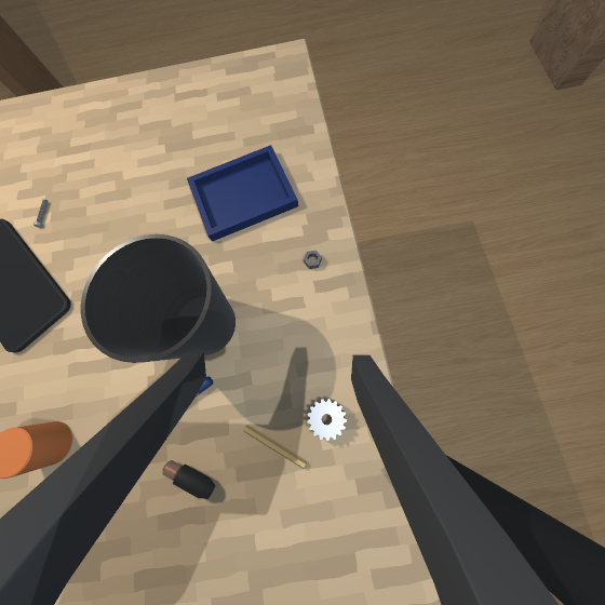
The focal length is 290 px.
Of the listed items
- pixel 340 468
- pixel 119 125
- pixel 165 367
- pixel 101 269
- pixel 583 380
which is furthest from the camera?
pixel 583 380

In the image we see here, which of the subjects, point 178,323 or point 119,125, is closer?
point 178,323

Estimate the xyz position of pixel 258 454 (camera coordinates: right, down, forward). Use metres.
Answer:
(-0.039, 0.134, 0.258)

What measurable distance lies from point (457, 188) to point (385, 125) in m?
0.439

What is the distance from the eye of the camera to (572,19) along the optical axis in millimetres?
1196

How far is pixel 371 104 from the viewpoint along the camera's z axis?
1368 millimetres

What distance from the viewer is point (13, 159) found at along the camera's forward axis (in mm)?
365

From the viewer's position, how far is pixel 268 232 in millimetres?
315

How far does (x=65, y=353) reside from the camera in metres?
0.294

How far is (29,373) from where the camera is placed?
291 millimetres

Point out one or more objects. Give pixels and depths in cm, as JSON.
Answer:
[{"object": "phone", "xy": [25, 293], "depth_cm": 30.5}, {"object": "nut", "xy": [312, 254], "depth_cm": 29.9}, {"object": "tray", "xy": [242, 192], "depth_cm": 32.7}, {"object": "cylinder", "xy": [32, 447], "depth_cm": 23.4}, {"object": "plug", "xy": [189, 480], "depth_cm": 24.1}, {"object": "cup", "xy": [155, 303], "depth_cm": 25.9}]

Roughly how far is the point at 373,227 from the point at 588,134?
101.9 cm

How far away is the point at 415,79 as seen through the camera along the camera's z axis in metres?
1.390

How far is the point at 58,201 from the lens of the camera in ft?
1.127

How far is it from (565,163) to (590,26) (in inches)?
19.67

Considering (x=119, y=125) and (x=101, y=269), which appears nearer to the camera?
(x=101, y=269)

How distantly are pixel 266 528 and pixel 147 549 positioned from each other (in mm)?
101

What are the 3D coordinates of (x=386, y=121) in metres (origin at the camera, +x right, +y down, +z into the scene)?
(0.383, -0.827, 1.336)
